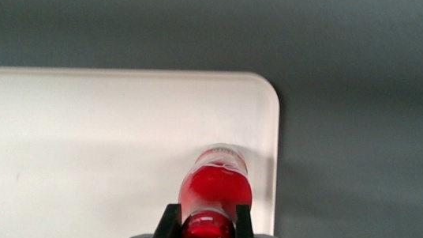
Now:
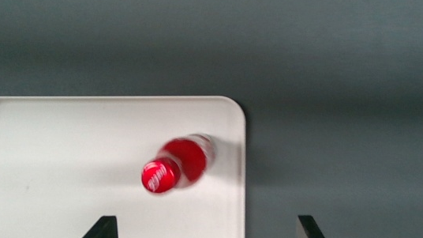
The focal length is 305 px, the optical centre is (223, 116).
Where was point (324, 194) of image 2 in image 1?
[377, 203]
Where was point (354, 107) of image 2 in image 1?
[422, 93]
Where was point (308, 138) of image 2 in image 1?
[359, 131]
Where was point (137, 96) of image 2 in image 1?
[147, 72]
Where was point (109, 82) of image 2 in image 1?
[113, 54]
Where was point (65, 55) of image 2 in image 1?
[63, 20]
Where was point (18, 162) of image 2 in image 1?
[7, 146]
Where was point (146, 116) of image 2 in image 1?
[157, 97]
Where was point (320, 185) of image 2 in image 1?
[372, 190]
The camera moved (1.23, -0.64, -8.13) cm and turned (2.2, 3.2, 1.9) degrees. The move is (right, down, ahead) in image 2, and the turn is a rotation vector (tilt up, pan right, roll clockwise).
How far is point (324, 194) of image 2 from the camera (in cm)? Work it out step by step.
Same point in image 1: (377, 203)
Lens distortion: small
With the camera's turn undone = (377, 203) rotated by (-2.2, -3.2, -1.9) degrees = (361, 208)
Parallax in x = 361 - 324 = 37 px
Pixels from centre = 361 - 223 = 138 px
Depth = (focal length * move right - pixels from centre * move ahead) / parallax = (305 * 1.23 - 138 * (-8.13)) / 37 = (375.15 - (-1121.94)) / 37 = 1497.09 / 37 = 40.5 cm
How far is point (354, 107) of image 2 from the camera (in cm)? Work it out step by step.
Same point in image 1: (422, 93)
Lens distortion: small
With the camera's turn undone = (422, 93) rotated by (-2.2, -3.2, -1.9) degrees = (397, 99)
Parallax in x = 397 - 354 = 43 px
Pixels from centre = 397 - 223 = 174 px
Depth = (focal length * move right - pixels from centre * move ahead) / parallax = (305 * 1.23 - 174 * (-8.13)) / 43 = (375.15 - (-1414.62)) / 43 = 1789.77 / 43 = 41.6 cm
